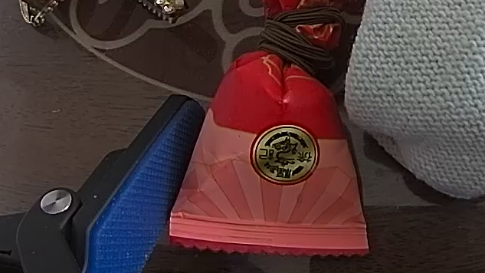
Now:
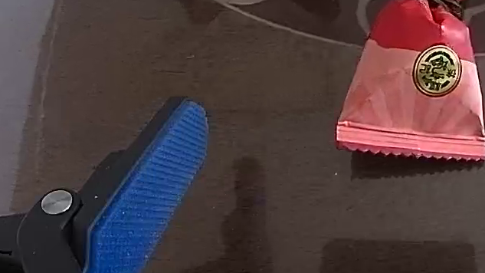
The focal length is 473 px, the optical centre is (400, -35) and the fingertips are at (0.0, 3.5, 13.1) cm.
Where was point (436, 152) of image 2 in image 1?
[295, 248]
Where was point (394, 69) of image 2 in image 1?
[227, 156]
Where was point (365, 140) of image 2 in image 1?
[204, 235]
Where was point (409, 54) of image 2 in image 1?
[244, 138]
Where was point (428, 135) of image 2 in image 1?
[287, 226]
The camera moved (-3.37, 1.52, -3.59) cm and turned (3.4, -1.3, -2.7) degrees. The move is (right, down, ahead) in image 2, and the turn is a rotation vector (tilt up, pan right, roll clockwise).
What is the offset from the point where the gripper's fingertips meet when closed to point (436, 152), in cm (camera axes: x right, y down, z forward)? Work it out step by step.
Same point in image 1: (295, 248)
Lens distortion: too large to triangulate
Estimated depth ≈ 12.1 cm
Right of the camera ≈ 1.0 cm
Down from the camera ≈ 5.1 cm
Offset = (right, down, depth) − fingertips = (1.0, 5.1, 12.1) − (0.0, 3.5, 13.1) = (1.0, 1.6, -1.0) cm
Between the fingers? maybe
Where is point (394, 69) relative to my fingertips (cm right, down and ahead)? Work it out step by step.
Same point in image 1: (227, 156)
Lens distortion: too large to triangulate
Estimated depth ≈ 12.1 cm
Right of the camera = (x − centre x) × depth ÷ focal length = (394 − 400) × 12.1 ÷ 473 = -0.2 cm
Down from the camera = (y − centre y) × depth ÷ focal length = (69 − (-35)) × 12.1 ÷ 473 = 2.7 cm
Offset = (right, down, depth) − fingertips = (-0.2, 2.7, 12.1) − (0.0, 3.5, 13.1) = (-0.2, -0.8, -1.0) cm
Between the fingers? maybe
